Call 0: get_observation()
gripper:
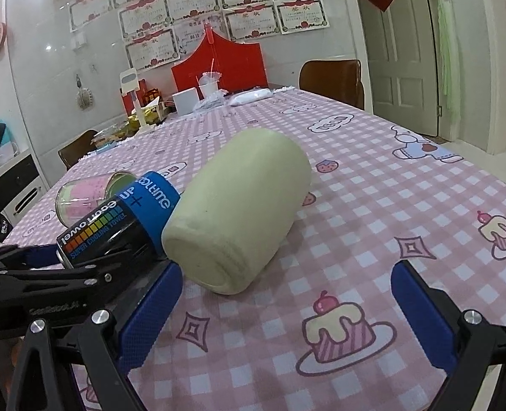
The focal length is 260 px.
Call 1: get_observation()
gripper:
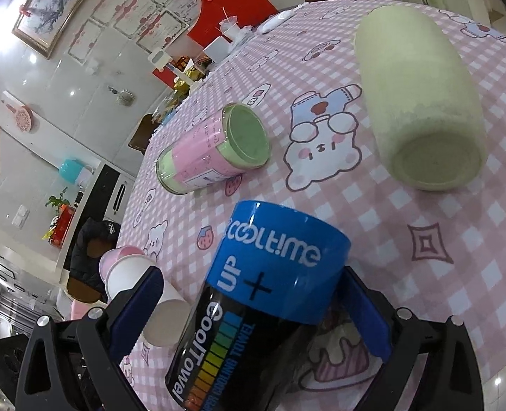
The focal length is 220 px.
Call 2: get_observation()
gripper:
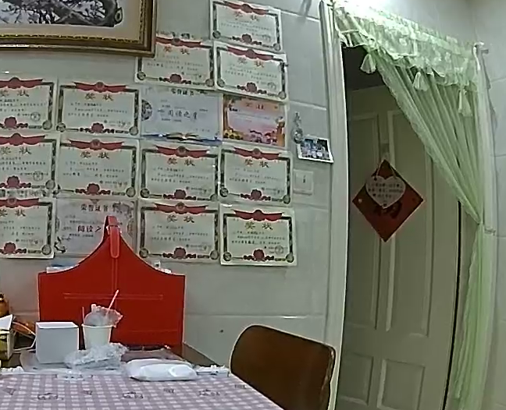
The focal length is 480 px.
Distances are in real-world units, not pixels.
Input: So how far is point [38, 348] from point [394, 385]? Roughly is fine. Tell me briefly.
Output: ~75 inches
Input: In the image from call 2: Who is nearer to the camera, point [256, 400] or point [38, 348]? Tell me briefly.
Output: Point [256, 400] is nearer.
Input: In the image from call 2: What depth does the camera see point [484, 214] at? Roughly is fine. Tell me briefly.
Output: I'd say 83 inches.
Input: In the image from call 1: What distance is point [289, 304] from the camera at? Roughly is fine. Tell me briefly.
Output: I'd estimate 3 inches.
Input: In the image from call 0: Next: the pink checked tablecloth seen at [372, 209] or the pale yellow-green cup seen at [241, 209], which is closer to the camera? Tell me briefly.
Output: the pale yellow-green cup
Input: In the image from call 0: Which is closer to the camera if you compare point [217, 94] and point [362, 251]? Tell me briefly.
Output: Point [362, 251] is closer to the camera.
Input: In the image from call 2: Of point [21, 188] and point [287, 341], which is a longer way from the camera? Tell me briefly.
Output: Point [21, 188] is farther.
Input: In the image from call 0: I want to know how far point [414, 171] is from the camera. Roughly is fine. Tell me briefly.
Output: Roughly 9 inches from the viewpoint.
